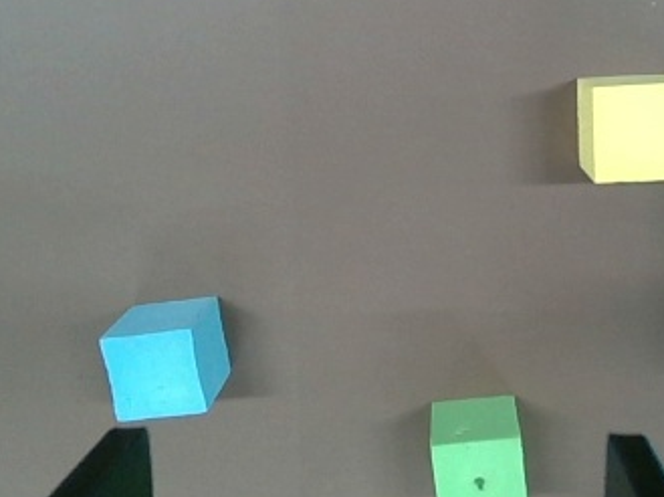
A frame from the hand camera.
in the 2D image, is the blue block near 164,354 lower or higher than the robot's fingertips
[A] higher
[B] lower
A
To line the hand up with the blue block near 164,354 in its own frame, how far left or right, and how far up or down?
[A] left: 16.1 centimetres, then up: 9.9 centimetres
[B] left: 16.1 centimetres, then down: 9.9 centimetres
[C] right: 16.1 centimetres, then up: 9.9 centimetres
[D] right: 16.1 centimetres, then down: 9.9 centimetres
B
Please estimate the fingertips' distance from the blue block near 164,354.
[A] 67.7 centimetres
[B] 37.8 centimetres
B
